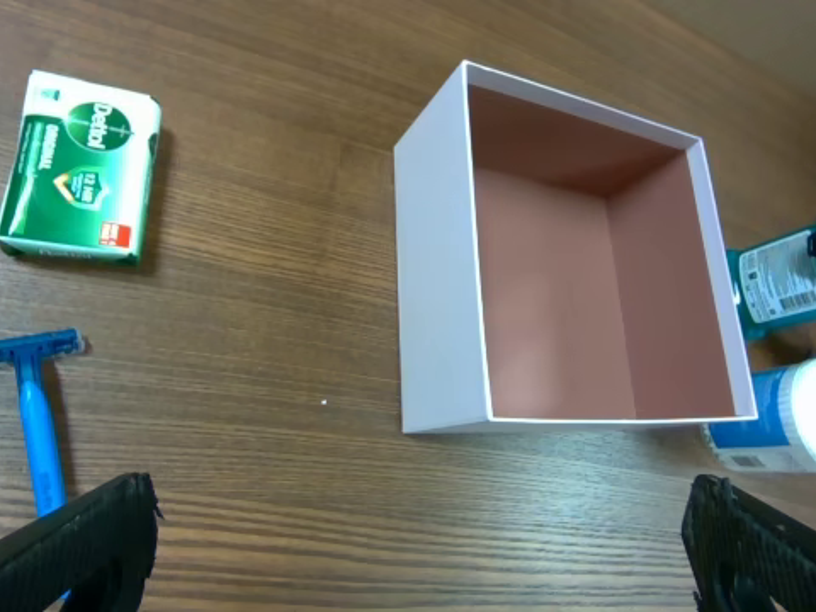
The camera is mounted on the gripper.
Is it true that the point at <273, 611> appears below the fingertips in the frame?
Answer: yes
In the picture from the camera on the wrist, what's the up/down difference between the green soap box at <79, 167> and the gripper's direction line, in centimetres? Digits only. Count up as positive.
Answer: +1.9
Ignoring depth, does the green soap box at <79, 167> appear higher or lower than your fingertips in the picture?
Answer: higher
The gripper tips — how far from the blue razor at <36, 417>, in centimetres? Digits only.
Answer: 21.2
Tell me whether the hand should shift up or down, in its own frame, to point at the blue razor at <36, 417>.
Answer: down
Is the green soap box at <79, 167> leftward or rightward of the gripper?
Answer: left
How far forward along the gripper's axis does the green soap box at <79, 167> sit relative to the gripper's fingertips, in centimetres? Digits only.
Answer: 18.5
